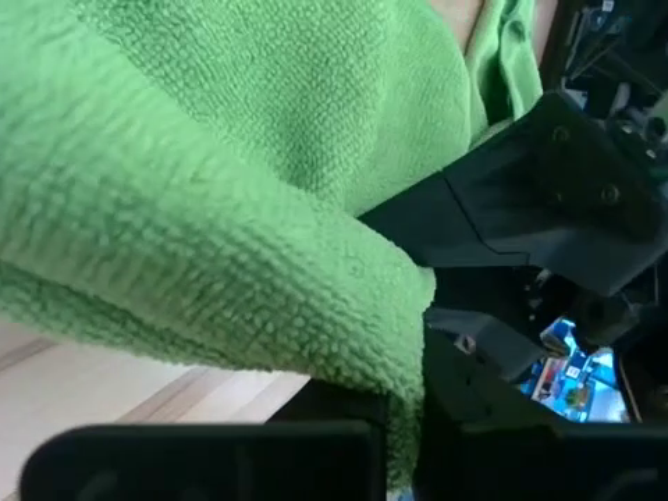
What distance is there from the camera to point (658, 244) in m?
0.11

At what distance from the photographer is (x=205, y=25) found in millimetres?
122

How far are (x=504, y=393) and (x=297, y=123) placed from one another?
0.359 ft

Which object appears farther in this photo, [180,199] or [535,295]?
[535,295]

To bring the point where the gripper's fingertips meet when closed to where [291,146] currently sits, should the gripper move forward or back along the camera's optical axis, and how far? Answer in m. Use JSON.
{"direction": "forward", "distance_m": 0.038}

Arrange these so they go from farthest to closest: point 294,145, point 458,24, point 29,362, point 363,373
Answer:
point 458,24, point 294,145, point 29,362, point 363,373

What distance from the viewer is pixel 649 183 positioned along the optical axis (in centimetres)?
11.3

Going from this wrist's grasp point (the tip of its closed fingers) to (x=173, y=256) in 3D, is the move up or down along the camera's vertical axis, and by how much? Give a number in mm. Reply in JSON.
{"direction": "up", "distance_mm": 19}

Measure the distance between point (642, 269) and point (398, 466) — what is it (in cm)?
8.9

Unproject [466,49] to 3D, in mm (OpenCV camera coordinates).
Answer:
(88, -133, 296)

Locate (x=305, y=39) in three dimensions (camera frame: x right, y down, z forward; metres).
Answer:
(-0.009, -0.067, 0.143)

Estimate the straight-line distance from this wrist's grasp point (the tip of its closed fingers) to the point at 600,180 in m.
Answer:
0.07

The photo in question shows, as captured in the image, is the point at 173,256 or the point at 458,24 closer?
the point at 173,256

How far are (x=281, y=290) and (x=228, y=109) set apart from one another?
0.261 ft

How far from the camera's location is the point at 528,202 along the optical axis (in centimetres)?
13.0

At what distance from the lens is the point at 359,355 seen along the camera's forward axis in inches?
2.86

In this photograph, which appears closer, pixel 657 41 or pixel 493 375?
pixel 493 375

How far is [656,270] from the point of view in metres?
0.14

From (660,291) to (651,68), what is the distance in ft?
0.23

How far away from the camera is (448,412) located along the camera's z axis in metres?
0.06

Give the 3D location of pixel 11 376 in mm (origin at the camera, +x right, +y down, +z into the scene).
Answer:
(-85, 33, 119)

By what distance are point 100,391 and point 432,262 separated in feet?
0.37

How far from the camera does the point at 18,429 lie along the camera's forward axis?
0.13 meters

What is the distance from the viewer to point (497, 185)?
0.13 meters

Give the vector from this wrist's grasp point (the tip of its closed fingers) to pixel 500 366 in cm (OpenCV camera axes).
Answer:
(4.8, 2.3, 5.5)

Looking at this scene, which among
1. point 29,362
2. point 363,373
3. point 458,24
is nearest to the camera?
point 363,373

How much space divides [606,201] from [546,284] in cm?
5.1
